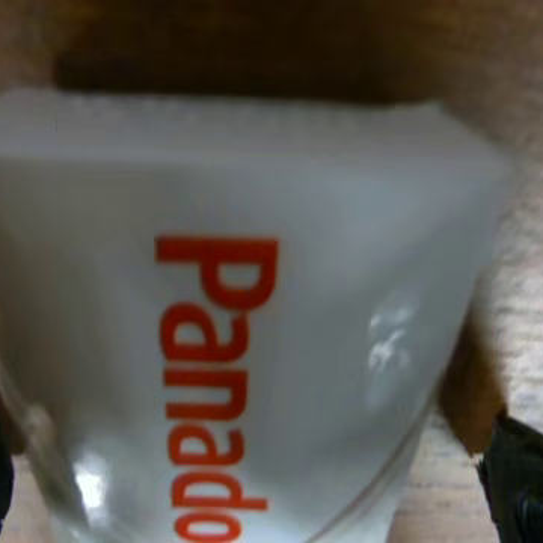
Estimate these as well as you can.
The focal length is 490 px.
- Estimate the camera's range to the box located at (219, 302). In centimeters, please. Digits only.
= 4.8
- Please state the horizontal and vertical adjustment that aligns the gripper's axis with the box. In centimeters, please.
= 0.2 left; 4.8 up
